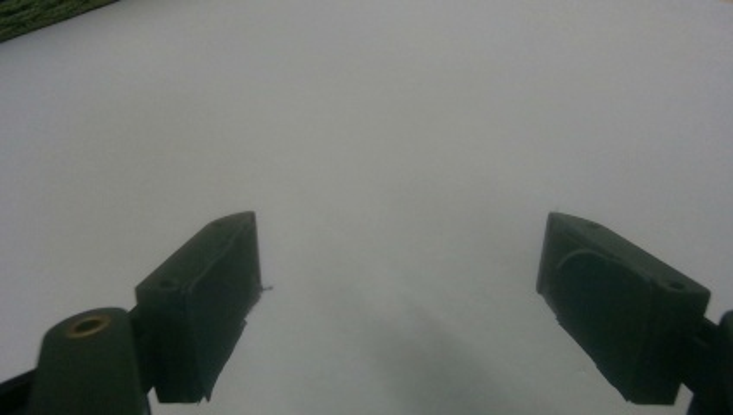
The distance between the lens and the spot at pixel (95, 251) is 17 centimetres.
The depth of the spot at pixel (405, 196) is 18 centimetres.
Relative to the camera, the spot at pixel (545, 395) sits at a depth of 13 centimetres.
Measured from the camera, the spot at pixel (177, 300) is 6 centimetres away.
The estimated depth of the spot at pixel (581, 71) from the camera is 24 centimetres.
